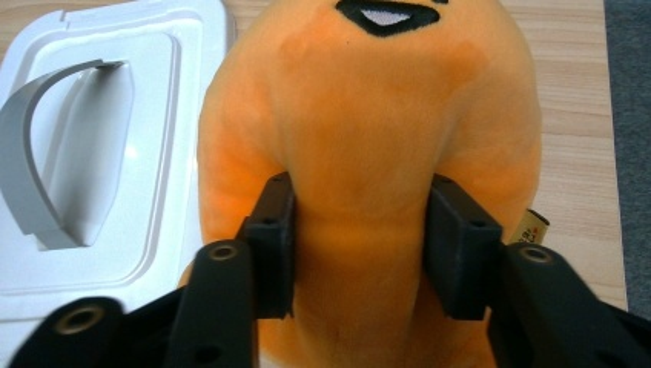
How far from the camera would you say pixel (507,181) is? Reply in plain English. Pixel (507,181) has a depth from the camera of 9.7 cm.
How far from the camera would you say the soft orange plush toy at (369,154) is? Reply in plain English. The soft orange plush toy at (369,154) has a depth from the camera of 8.5 cm.
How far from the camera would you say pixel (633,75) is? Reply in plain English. Pixel (633,75) has a depth from the camera of 82.1 cm.
